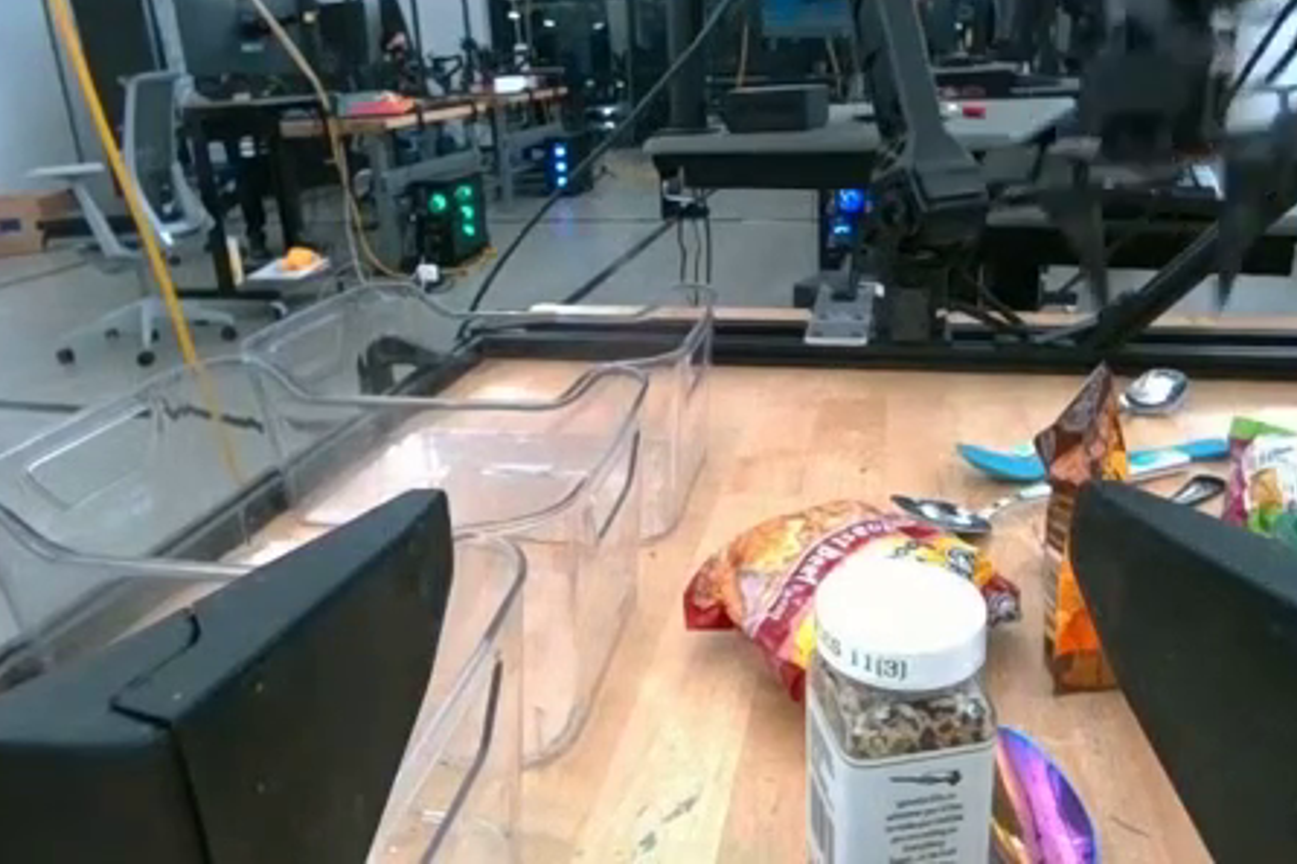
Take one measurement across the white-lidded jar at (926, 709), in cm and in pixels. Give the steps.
True span: about 4.7 cm
Endpoints: (809, 709), (990, 709)
Span in pixels = 990 - 809 = 181 px
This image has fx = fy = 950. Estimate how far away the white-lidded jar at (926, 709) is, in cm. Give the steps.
Depth = focal length * true span / span in pixels = 950 * 4.7 / 181 = 24.7 cm
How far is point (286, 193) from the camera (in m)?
3.949
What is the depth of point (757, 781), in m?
0.342
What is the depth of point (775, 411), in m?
0.678
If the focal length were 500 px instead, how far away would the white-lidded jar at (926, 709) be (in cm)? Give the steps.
Depth = focal length * true span / span in pixels = 500 * 4.7 / 181 = 13.0 cm
